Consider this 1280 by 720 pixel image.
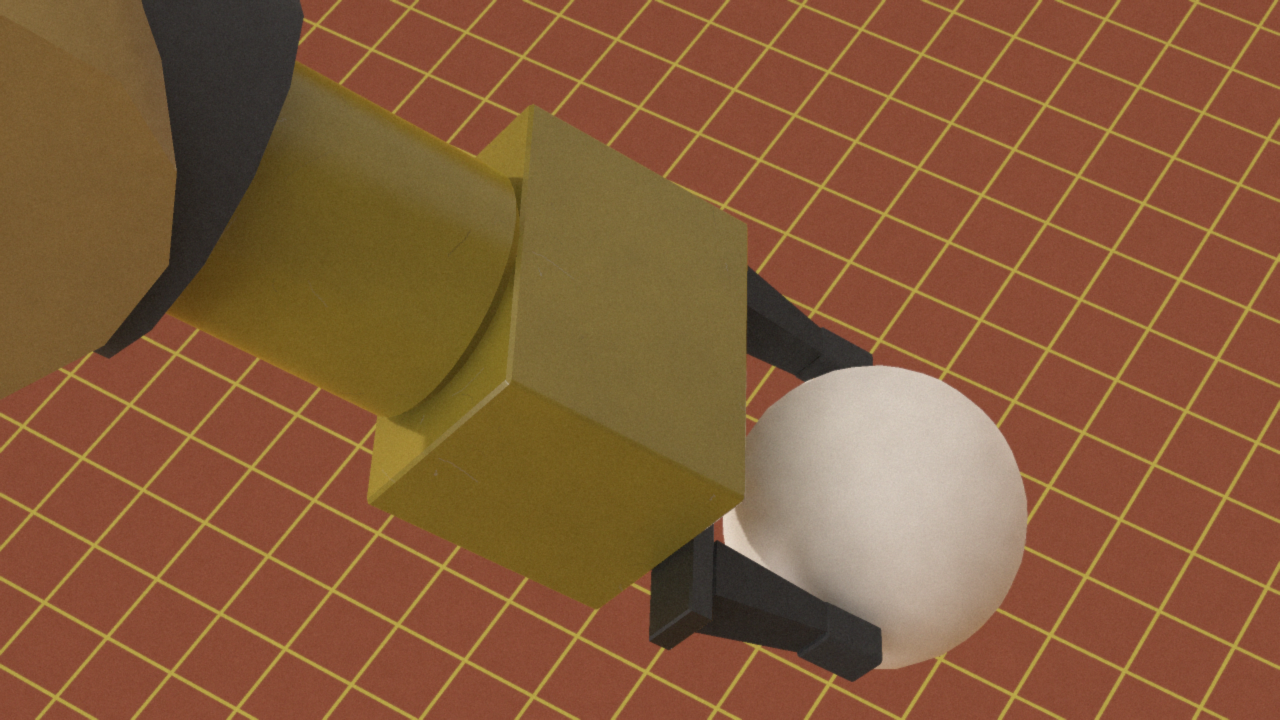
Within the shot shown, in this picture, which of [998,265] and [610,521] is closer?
[610,521]

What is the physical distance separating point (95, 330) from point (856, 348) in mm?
196

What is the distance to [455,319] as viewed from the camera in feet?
1.673

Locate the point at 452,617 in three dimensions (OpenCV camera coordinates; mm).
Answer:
(-58, 79, 820)

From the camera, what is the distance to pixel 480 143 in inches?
37.04

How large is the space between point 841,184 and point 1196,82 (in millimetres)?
137

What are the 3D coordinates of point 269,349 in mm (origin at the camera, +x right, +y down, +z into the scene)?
(-71, -2, 511)

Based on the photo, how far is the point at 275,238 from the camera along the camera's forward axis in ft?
1.616

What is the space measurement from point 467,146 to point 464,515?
42.4 cm

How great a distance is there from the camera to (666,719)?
0.797 m

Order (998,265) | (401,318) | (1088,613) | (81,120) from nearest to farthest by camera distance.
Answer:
(81,120) → (401,318) → (1088,613) → (998,265)

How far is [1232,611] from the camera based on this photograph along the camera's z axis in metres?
0.816

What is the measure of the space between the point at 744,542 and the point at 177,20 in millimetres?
176

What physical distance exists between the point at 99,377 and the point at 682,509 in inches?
15.77

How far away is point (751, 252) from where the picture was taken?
35.73 inches

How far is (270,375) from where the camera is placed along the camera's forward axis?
87.9 centimetres

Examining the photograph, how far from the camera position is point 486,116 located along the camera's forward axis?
0.949 metres

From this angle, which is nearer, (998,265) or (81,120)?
(81,120)

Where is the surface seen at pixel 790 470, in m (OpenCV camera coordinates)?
(0.032, 0.023, 0.564)

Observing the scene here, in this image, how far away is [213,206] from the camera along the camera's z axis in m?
0.474

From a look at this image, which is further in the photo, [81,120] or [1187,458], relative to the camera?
[1187,458]

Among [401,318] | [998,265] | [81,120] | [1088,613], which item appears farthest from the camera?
[998,265]

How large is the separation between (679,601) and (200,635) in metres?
0.324
